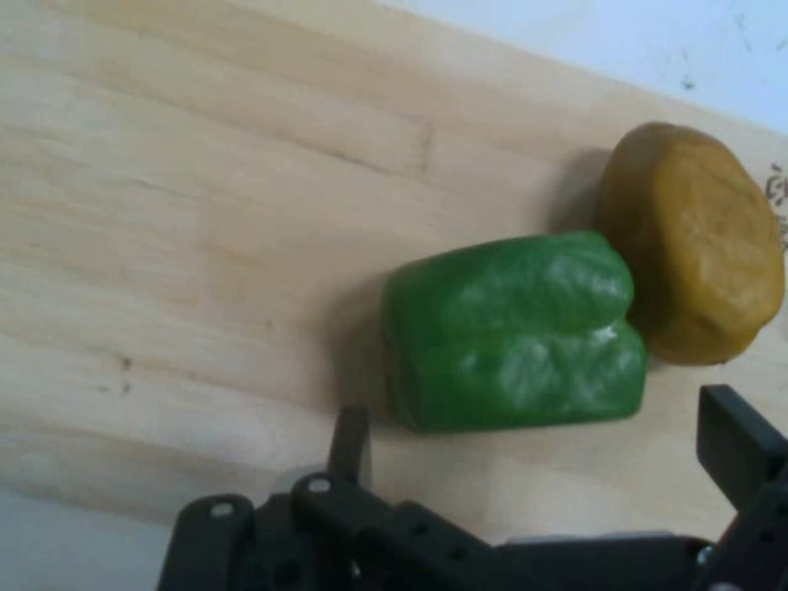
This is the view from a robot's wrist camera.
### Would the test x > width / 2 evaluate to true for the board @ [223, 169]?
No

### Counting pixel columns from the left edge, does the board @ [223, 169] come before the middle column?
Yes

